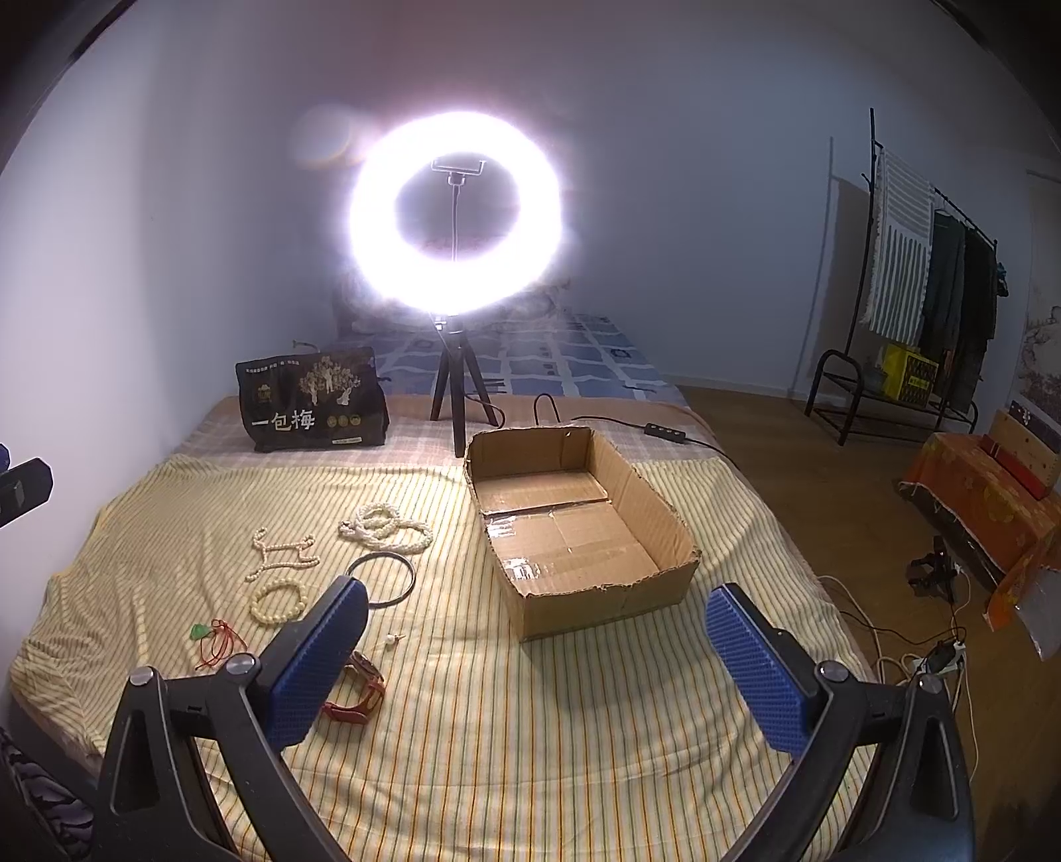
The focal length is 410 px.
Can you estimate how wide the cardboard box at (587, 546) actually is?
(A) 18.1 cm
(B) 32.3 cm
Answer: A
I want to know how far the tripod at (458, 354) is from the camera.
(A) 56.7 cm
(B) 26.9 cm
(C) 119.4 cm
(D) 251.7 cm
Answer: A
